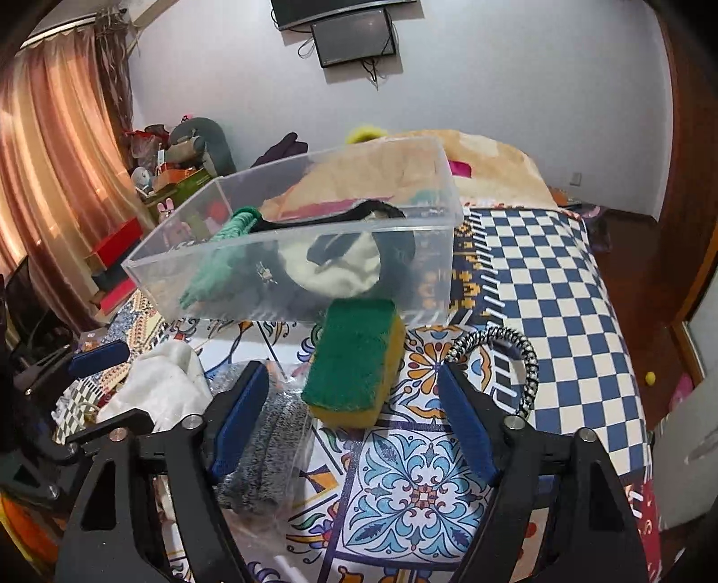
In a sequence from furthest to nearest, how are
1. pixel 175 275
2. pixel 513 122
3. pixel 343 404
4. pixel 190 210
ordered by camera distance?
pixel 513 122 > pixel 190 210 > pixel 175 275 > pixel 343 404

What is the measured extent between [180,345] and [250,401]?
88 mm

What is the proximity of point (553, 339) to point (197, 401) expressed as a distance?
196 millimetres

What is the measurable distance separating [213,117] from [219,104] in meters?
0.10

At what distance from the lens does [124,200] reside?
1.25 m

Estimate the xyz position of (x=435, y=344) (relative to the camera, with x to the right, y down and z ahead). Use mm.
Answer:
(49, 27, 153)

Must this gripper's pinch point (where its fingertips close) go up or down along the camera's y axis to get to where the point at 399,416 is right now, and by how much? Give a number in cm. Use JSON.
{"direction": "down", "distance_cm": 2.2}

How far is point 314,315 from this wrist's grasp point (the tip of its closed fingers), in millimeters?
60

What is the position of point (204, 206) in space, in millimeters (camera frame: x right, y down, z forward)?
(-162, -102, 267)

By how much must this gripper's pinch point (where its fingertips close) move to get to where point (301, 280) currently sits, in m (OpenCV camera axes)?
(-0.028, -0.046, 0.024)

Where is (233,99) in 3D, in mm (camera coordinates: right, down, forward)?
(-724, -1223, 1278)

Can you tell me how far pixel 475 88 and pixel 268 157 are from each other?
3.629 feet

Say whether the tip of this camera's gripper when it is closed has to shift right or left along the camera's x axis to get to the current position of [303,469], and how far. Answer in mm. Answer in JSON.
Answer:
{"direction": "left", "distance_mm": 24}

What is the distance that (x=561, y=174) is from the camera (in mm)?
1178

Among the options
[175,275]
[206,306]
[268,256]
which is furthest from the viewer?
[206,306]

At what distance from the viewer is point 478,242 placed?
0.21 meters

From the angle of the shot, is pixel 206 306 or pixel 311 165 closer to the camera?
pixel 206 306

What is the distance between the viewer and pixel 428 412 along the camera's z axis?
125 millimetres

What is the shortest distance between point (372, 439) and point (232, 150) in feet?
6.30

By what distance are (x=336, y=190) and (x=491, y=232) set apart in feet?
0.51

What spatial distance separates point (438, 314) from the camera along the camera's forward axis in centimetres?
15.2

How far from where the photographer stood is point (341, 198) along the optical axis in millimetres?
273

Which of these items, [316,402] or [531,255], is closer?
[316,402]

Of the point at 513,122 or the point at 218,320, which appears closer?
the point at 218,320

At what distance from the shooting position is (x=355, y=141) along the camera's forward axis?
54.35 inches

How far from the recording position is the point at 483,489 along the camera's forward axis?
90mm

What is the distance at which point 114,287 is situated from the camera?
822 millimetres
